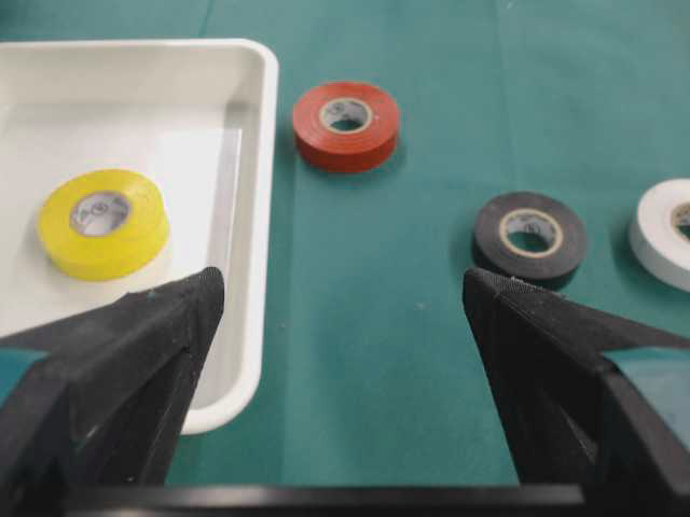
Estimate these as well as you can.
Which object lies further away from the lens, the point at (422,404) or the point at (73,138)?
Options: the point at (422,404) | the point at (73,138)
the point at (73,138)
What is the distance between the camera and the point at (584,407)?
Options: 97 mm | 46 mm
97 mm
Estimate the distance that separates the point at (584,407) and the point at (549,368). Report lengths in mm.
14 mm.
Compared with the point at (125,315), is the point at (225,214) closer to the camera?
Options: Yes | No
No
